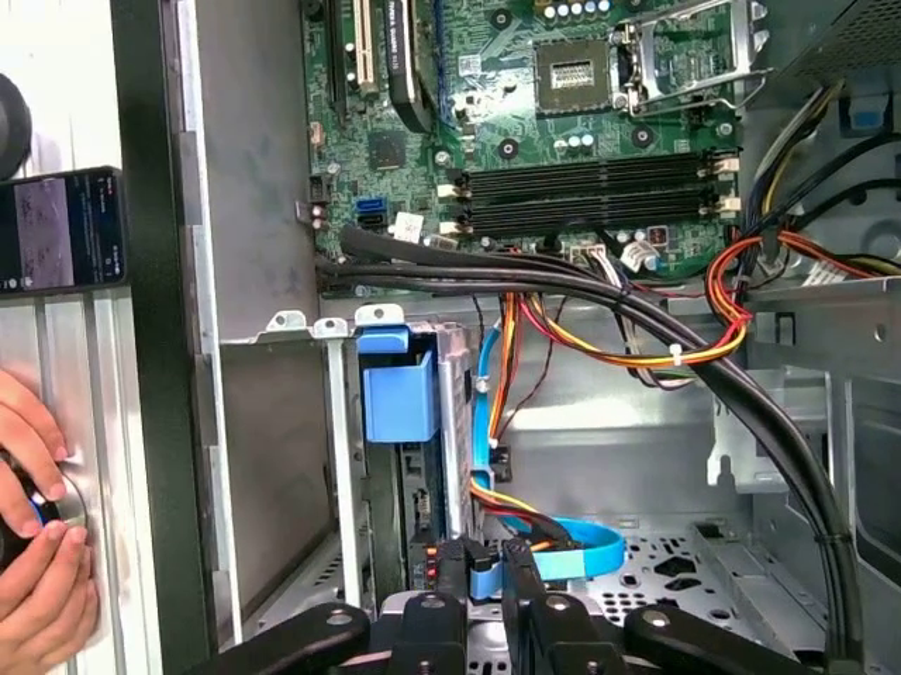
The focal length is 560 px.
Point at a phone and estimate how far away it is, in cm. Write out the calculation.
Location: (61, 218)
Opposite edges: (57, 174), (64, 292)
Apparent size = √((64 − 57)² + (292 − 174)²) = 118 px
Actual size ≈ 7.9 cm
Depth = focal length × actual size / apparent size = 560 × 7.9 / 118 = 37.5 cm
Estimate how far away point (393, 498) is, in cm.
19.9
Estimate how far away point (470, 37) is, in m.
0.323
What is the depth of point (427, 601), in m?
0.111
